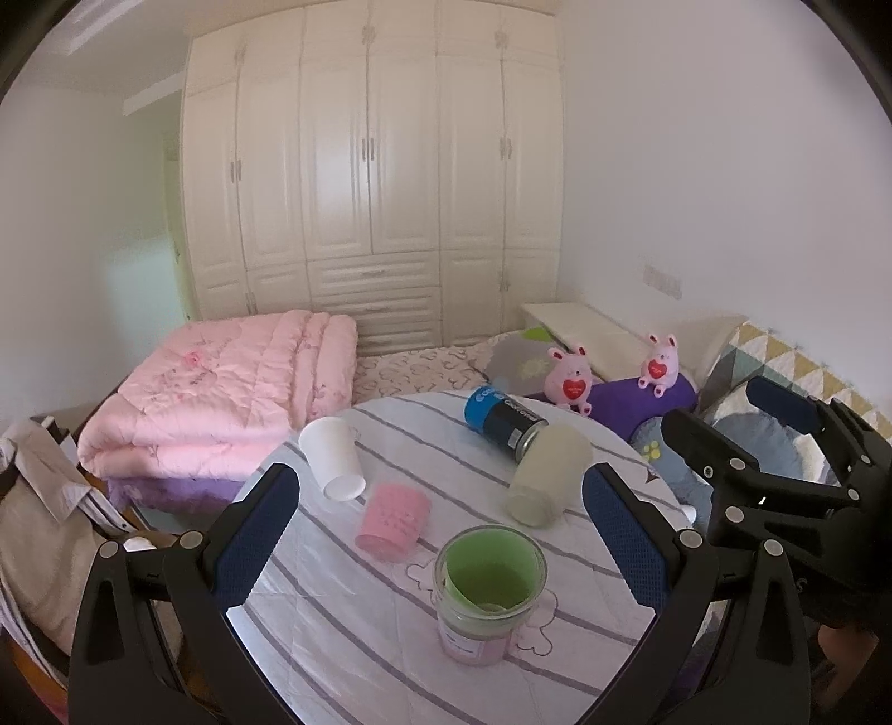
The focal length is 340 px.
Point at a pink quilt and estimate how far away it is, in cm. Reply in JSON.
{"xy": [224, 391], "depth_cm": 89.1}
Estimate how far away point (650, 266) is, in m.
1.255
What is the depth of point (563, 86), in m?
1.503
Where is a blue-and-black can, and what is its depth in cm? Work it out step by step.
Position in the image: (497, 416)
Endpoints: (488, 438), (515, 400)
Size in the image = √((515 - 488)² + (438 - 400)²) = 47 px
Physical size ≈ 6.0 cm
Depth = focal length × physical size / size in the image = 340 × 6.0 / 47 = 43.4 cm
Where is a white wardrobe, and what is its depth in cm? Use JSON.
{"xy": [373, 154], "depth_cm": 162.1}
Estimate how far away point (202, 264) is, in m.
1.678
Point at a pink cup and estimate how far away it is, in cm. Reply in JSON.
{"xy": [397, 510], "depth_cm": 30.2}
